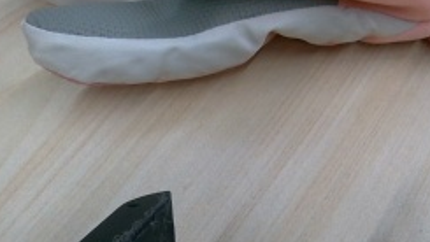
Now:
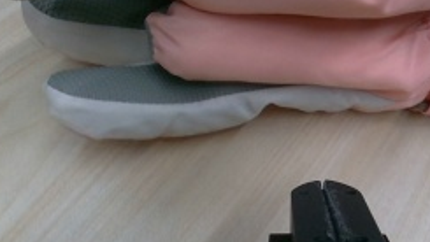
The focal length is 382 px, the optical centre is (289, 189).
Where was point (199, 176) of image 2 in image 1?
[200, 128]
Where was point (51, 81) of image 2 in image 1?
[29, 18]
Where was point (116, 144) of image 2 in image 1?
[111, 98]
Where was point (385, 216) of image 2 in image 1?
[406, 165]
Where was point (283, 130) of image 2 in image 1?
[291, 77]
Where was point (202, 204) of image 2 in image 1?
[205, 157]
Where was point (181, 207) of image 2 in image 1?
[182, 162]
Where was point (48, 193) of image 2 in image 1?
[41, 152]
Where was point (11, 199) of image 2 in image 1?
[2, 158]
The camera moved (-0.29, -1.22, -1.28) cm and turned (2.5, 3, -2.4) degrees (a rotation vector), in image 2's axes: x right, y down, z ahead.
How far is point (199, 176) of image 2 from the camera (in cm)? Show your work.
Same point in image 1: (200, 128)
Lens distortion: small
With the camera's turn undone = (200, 128) rotated by (-2.5, -3, 2.4) degrees = (182, 140)
Parallax in y = 140 - 176 = -36 px
Pixels from centre = 140 - 189 = -49 px
Depth = (focal length × move down - pixels from centre × move ahead) / parallax = (382 × (-1.22) - (-49) × (-1.28)) / (-36) = (-466.04 - 62.72) / (-36) = -528.76 / (-36) = 14.7 cm
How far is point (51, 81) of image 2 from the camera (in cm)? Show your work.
Same point in image 1: (29, 18)
Lens distortion: small
With the camera's turn undone = (29, 18) rotated by (-2.5, -3, 2.4) degrees = (11, 20)
Parallax in y = 20 - 81 = -61 px
Pixels from centre = 20 - 189 = -169 px
Depth = (focal length × move down - pixels from centre × move ahead) / parallax = (382 × (-1.22) - (-169) × (-1.28)) / (-61) = (-466.04 - 216.32) / (-61) = -682.36 / (-61) = 11.2 cm
